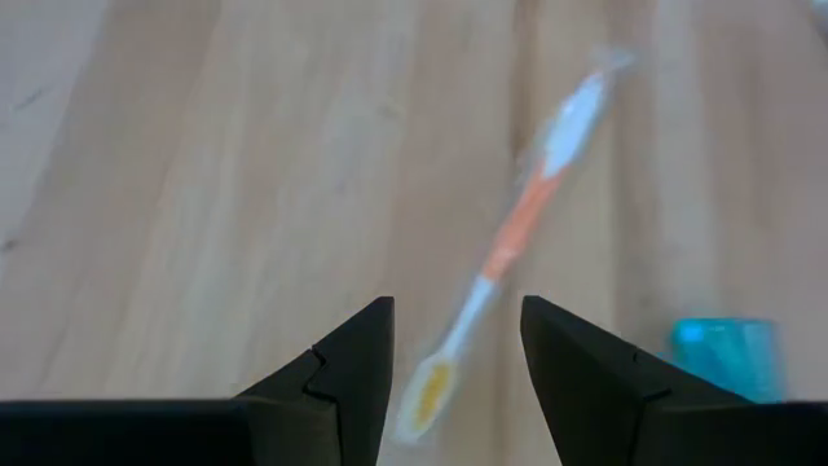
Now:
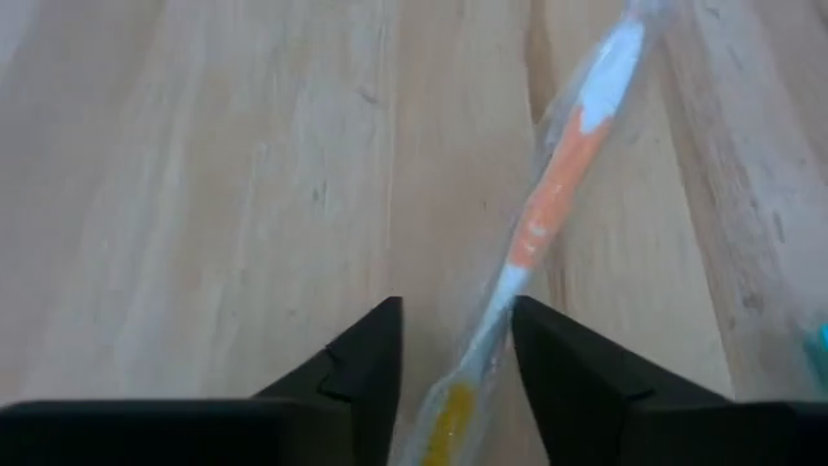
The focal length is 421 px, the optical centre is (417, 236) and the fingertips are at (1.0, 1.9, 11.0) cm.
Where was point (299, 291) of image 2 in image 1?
[321, 274]
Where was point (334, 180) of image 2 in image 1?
[352, 181]
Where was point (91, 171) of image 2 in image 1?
[160, 160]
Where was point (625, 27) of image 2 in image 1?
[588, 86]
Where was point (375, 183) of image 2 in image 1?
[384, 187]
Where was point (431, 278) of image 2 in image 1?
[422, 271]
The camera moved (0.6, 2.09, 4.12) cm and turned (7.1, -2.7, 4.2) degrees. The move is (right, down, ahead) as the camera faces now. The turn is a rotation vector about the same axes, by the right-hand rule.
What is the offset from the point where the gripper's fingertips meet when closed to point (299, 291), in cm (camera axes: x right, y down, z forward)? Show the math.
Match in image 1: (321, 274)
Lens distortion: small
Without the rotation = (321, 274) rotated by (-7.1, 2.7, -4.2) degrees = (345, 333)
Disparity in x = 345 - 299 = 46 px
Pixels from centre = 345 - 417 = -72 px
Depth = (focal length · move right - pixels from centre · move ahead) / disparity = (421 · 0.6 - (-72) · 4.12) / 46 = (252.6 - (-296.64)) / 46 = 549.24 / 46 = 11.9 cm
Right of the camera = (x - centre x) · depth / focal length = (299 - 417) · 11.9 / 421 = -3.3 cm
Down from the camera = (y - centre y) · depth / focal length = (291 - 236) · 11.9 / 421 = 1.6 cm
From the fingertips = (right, down, depth) - fingertips = (-3.3, 1.6, 11.9) - (1.0, 1.9, 11.0) = (-4.3, -0.3, 0.9) cm
Between the fingers? maybe
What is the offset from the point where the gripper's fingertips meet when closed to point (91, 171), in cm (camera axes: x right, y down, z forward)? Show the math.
Match in image 1: (160, 160)
Lens distortion: small
Without the rotation = (160, 160) rotated by (-7.1, 2.7, -4.2) degrees = (186, 232)
Disparity in x = 186 - 91 = 95 px
Pixels from centre = 186 - 417 = -231 px
Depth = (focal length · move right - pixels from centre · move ahead) / disparity = (421 · 0.6 - (-231) · 4.12) / 95 = (252.6 - (-951.72)) / 95 = 1204.32 / 95 = 12.7 cm
Right of the camera ≈ -10.0 cm
Down from the camera ≈ -2.0 cm
From the fingertips = (right, down, depth) - fingertips = (-10.0, -2.0, 12.7) - (1.0, 1.9, 11.0) = (-11.0, -3.9, 1.7) cm
Between the fingers? no
